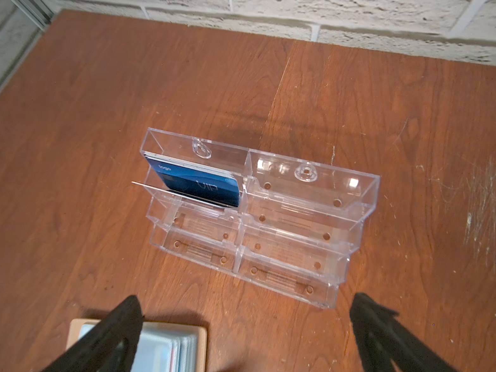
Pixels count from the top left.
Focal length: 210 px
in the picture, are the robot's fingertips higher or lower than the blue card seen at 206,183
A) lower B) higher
A
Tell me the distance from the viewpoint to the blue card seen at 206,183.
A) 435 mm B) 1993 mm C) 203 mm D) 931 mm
C
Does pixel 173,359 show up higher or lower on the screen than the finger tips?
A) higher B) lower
B
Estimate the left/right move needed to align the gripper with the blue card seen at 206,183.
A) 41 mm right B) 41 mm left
B
